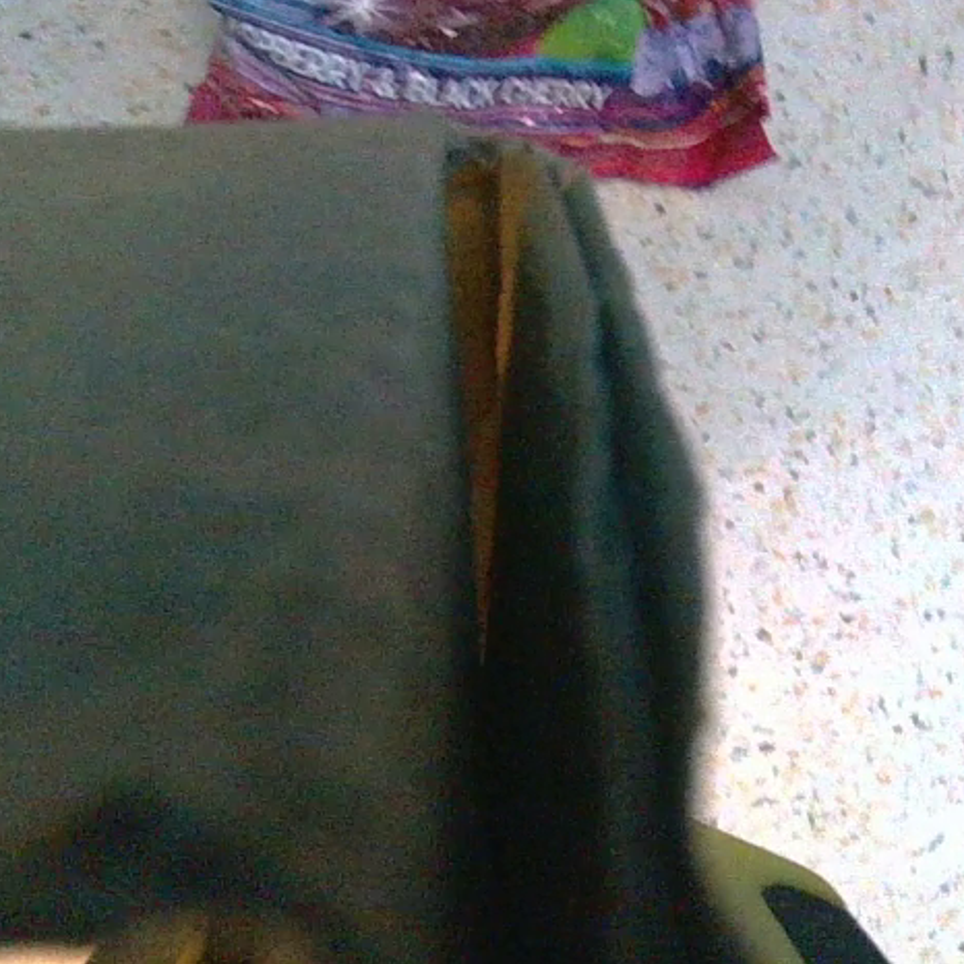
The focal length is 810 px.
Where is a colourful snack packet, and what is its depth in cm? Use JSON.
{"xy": [491, 67], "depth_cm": 14.7}
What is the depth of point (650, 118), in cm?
16.0
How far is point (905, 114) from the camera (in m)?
0.184
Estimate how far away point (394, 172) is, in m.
0.167
